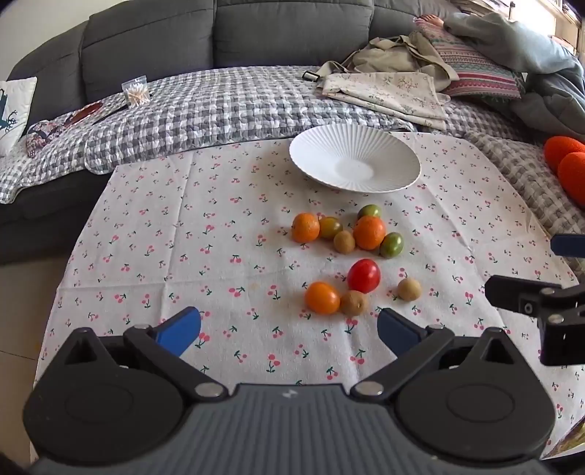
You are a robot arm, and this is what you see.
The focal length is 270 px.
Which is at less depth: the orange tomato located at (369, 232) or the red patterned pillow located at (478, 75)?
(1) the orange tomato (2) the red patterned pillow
1
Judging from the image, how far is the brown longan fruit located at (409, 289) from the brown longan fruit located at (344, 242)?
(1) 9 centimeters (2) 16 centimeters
1
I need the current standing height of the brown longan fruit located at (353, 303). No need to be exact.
2 centimeters
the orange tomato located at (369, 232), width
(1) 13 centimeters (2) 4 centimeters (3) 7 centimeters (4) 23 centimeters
2
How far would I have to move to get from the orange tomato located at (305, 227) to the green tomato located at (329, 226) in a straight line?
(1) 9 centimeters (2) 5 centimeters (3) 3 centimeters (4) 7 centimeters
3
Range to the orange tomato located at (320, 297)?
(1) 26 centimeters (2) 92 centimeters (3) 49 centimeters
1
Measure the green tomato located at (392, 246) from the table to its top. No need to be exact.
2 centimeters
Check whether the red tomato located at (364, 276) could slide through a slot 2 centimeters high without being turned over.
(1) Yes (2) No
2
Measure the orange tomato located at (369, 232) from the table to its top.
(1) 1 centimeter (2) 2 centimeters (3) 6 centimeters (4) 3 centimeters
4
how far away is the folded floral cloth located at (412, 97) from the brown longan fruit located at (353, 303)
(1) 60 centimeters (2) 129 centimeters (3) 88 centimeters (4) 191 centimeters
1
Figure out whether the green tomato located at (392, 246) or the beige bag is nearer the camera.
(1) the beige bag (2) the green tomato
2
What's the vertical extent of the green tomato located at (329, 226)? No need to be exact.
2 centimeters
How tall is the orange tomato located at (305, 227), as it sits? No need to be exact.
3 centimeters
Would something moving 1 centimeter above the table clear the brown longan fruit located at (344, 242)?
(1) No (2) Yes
1
